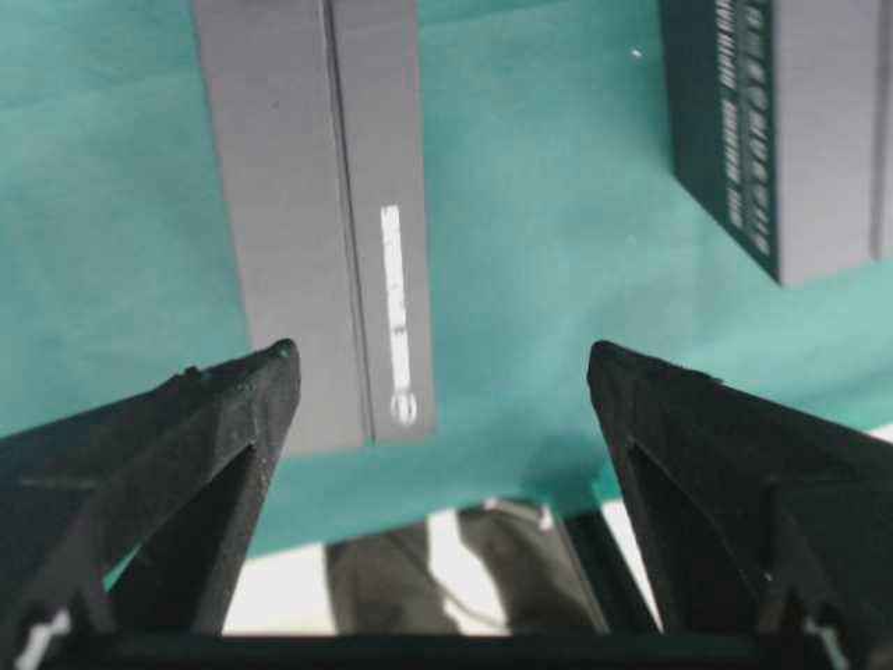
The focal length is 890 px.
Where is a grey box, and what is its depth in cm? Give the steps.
Location: (329, 210)
Opposite edges: (231, 229), (426, 218)
Span in pixels = sqrt((426 - 231)^2 + (229 - 218)^2) = 195 px
True span: about 5.2 cm
Distance = focal length * true span / span in pixels = 890 * 5.2 / 195 = 23.7 cm
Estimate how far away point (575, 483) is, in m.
0.420
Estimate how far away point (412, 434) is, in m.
0.277
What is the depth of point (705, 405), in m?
0.121
